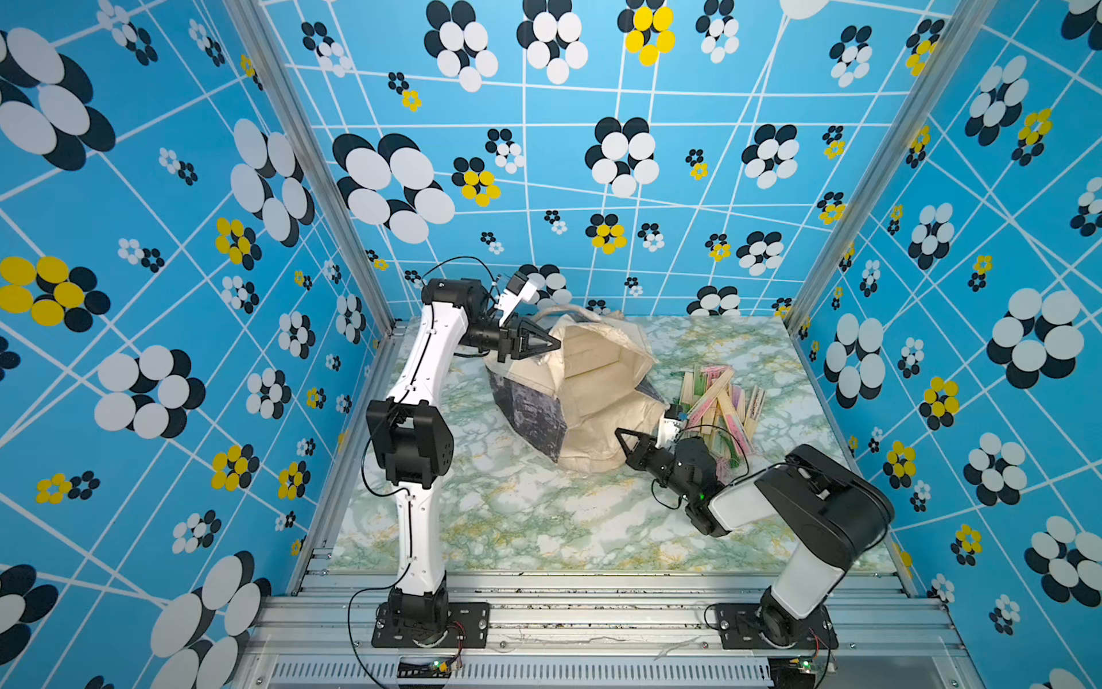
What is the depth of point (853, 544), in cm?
46.3
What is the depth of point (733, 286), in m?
1.171
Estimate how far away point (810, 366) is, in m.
1.187
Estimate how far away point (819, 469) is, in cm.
52.4
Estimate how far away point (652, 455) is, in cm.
80.9
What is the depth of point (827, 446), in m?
0.978
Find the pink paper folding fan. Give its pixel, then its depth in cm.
(717, 378), 105.1 cm
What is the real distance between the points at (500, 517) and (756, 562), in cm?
51.4
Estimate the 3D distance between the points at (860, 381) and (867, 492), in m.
0.604
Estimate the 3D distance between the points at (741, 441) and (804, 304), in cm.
49.4
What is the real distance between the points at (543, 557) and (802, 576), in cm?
45.5
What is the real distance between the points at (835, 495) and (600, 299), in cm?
81.9
